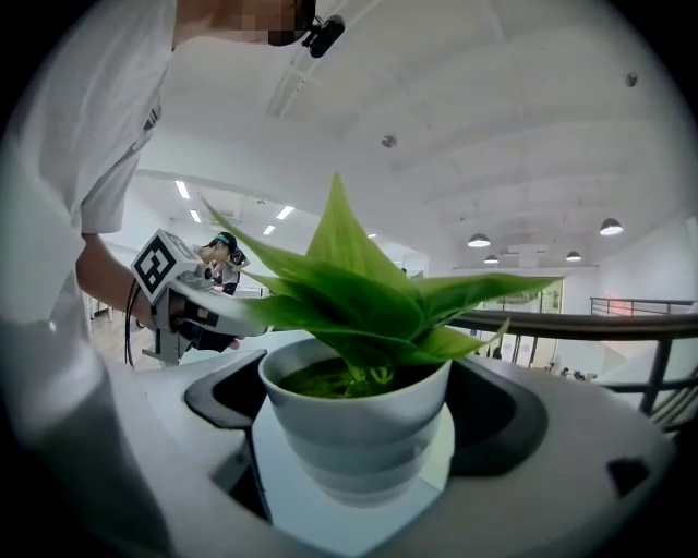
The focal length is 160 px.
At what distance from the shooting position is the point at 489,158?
225.6 centimetres

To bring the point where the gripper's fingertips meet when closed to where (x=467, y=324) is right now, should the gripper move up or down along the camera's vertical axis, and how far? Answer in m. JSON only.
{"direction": "down", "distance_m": 0.136}

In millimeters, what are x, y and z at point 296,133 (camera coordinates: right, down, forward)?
(-880, -2144, 1955)

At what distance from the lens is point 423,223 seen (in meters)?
4.501

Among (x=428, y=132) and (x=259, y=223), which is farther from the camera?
(x=259, y=223)

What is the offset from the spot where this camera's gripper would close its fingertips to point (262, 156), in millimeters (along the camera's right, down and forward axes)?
(-1220, -1635, 1634)

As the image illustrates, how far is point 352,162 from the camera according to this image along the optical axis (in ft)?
8.885

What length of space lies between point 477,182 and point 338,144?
3207mm

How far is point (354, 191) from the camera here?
9.392 ft

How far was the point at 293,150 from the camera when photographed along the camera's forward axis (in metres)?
2.002

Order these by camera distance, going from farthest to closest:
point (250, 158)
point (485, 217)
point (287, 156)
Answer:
point (485, 217) > point (287, 156) > point (250, 158)

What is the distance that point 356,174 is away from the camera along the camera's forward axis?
2812 mm

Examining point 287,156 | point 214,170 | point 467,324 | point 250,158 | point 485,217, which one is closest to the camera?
point 467,324

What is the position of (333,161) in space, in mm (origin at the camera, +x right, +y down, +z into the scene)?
(-357, -1929, 2468)

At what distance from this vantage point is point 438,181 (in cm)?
334.8

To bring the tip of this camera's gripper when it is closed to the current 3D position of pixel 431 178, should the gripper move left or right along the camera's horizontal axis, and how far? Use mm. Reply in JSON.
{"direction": "right", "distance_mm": 1817}

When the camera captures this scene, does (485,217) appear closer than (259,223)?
Yes

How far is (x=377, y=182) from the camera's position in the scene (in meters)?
3.178

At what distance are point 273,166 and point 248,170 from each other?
352 millimetres

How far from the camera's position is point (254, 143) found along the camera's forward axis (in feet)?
5.331

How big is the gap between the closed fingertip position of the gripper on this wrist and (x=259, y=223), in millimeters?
7391

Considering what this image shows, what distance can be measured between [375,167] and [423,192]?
1.630m

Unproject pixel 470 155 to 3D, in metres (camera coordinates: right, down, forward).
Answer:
(2.258, -2.314, 2.351)

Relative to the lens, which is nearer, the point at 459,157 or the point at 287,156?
the point at 287,156

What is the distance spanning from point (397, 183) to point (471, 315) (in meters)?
3.860

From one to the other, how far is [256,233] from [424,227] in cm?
637.0

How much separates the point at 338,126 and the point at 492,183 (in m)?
3.557
